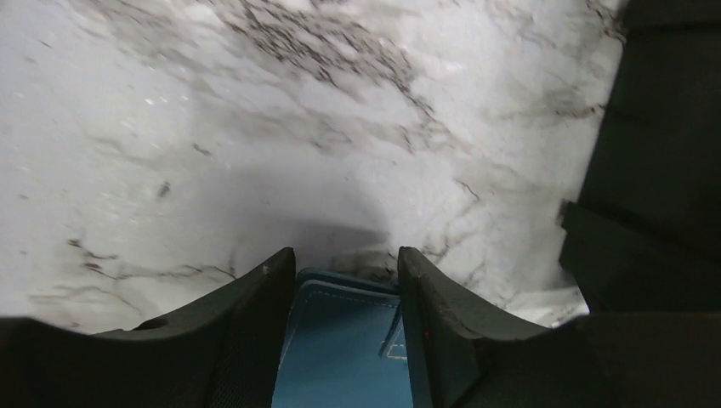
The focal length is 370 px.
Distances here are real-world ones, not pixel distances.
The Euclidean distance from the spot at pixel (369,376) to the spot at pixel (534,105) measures fourteen centimetres.
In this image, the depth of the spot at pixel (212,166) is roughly thirteen centimetres.
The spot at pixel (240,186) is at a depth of fourteen centimetres.
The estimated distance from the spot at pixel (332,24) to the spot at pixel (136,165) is eight centimetres.
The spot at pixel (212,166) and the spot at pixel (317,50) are five centimetres apart.
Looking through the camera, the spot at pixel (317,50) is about thirteen centimetres away.
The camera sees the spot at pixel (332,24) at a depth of twelve centimetres.
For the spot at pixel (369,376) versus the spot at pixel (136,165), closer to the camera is the spot at pixel (136,165).
